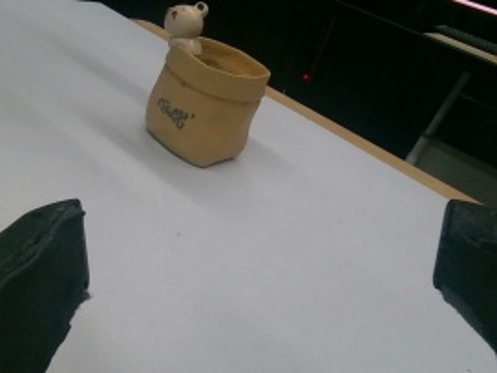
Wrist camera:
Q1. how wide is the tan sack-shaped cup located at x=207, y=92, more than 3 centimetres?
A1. Yes.

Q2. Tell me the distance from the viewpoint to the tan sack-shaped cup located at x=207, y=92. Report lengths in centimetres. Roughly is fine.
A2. The tan sack-shaped cup located at x=207, y=92 sits about 27 centimetres away.

